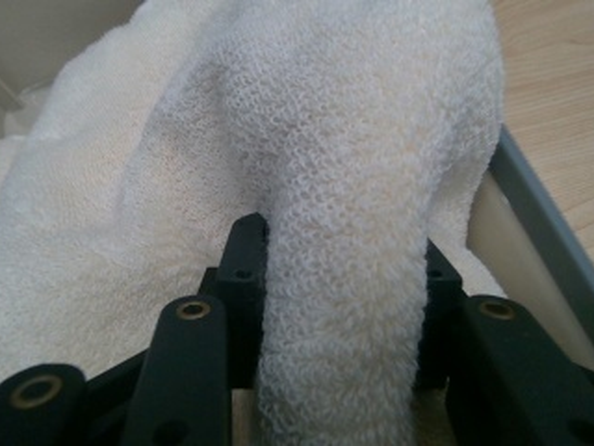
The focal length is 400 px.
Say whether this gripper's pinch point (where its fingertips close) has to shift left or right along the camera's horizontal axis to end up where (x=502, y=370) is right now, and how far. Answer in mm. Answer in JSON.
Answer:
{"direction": "right", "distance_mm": 24}

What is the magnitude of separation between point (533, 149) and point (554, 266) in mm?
139

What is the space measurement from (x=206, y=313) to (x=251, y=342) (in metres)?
0.01

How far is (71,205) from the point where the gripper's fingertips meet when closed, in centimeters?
8.7

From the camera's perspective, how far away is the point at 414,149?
7.9 cm

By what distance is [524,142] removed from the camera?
23.5 centimetres

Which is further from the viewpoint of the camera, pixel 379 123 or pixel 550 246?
pixel 550 246

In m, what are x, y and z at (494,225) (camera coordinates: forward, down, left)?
(0.135, 0.001, -0.065)

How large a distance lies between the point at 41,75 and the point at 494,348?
240mm

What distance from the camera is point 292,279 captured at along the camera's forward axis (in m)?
0.08

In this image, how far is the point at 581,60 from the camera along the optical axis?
26.2 centimetres

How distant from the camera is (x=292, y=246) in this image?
0.08m

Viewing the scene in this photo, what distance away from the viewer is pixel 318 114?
0.08 metres

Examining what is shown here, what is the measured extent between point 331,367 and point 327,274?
16mm

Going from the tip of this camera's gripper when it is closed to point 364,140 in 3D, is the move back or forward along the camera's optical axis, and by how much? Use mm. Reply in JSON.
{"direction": "back", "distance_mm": 33}

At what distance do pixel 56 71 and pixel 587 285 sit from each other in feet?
0.82

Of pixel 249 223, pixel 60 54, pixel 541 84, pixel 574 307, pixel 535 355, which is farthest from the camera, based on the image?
pixel 541 84

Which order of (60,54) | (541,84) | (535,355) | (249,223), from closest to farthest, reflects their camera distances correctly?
(535,355), (249,223), (60,54), (541,84)

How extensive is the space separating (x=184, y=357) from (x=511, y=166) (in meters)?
0.11

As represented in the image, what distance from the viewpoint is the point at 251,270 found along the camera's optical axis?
8.1 cm

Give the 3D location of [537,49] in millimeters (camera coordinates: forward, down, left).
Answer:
(262, -111, -153)

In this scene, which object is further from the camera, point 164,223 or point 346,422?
point 164,223

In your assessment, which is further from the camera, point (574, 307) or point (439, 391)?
point (574, 307)

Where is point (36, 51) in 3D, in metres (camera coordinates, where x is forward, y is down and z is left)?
(0.195, -0.087, 0.131)

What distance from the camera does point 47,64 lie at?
20.3 centimetres

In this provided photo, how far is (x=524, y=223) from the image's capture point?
126 millimetres

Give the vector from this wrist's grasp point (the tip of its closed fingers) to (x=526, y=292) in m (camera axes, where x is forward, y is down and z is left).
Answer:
(0.019, 0.016, -0.068)
